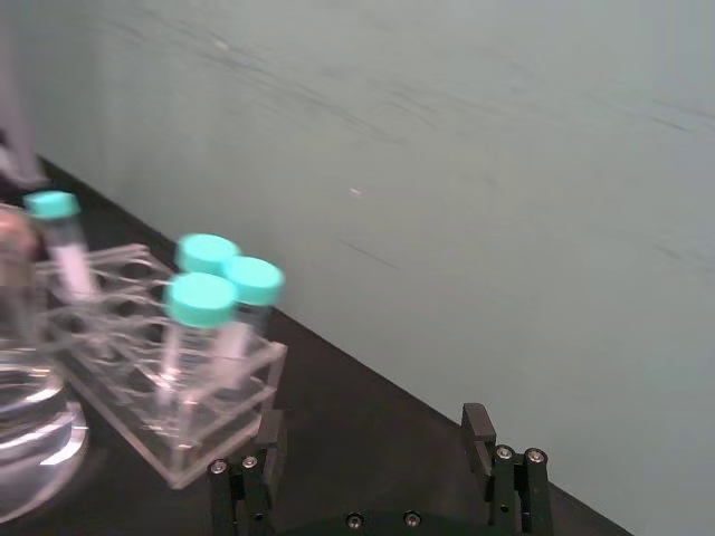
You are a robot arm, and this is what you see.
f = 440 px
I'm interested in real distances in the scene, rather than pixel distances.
- How far off is the point at <278, 319> from the point at <639, 436>?
- approx. 48.6 cm
- Quick one: depth of the point at <639, 436>?
- approx. 55.9 cm
- What's the distance from my viewpoint to the point at <549, 130>?
- approx. 51.7 cm
- Estimate the camera's range to the point at <449, 337>.
- approx. 66.8 cm
- I'm trying to figure out if the point at <172, 338> or the point at <673, 92> is closer to the camera. Which?
- the point at <172, 338>
- Depth to the point at <20, 127>, please.
- approx. 50.2 cm
